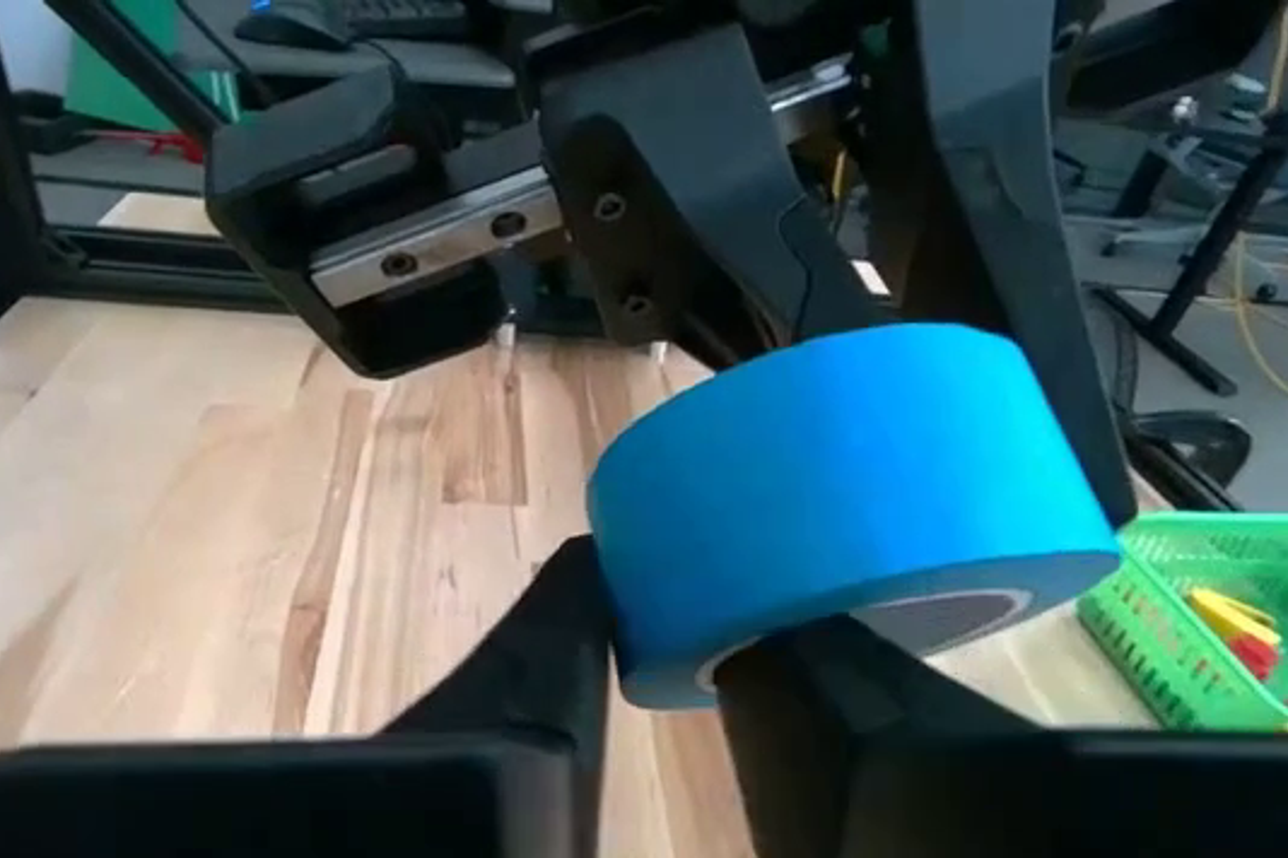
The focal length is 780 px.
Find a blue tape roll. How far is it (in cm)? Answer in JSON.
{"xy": [855, 480], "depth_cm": 7.6}
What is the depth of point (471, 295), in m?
0.159
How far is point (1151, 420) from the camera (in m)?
0.517
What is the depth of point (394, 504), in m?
0.391
